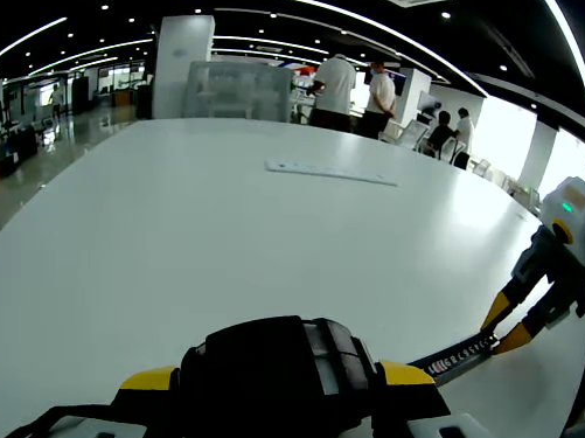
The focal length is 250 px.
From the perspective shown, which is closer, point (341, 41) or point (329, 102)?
point (329, 102)

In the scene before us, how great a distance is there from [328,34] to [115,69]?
5198 mm

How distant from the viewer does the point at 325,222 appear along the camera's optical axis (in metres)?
0.305

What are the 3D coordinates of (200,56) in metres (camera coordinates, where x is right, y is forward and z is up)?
(-1.720, 3.772, 3.165)

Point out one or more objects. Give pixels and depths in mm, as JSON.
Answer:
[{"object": "black tape measure case", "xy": [272, 386], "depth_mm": 60}]

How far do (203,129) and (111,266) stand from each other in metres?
0.575

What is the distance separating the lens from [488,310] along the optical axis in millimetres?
211

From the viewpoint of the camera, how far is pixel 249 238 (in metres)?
0.253

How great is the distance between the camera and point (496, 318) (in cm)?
17.2

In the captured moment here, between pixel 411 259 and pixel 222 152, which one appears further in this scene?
pixel 222 152

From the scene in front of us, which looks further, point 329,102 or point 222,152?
point 329,102

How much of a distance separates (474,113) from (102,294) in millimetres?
7207

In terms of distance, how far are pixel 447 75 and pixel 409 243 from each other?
7300 mm

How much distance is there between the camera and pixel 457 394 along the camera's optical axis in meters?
0.125

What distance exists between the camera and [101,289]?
0.159 metres

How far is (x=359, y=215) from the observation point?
1.116 ft

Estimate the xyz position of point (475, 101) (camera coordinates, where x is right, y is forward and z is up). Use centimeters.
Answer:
(472.8, 460.9, 324.8)

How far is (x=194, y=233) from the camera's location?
24.6 cm
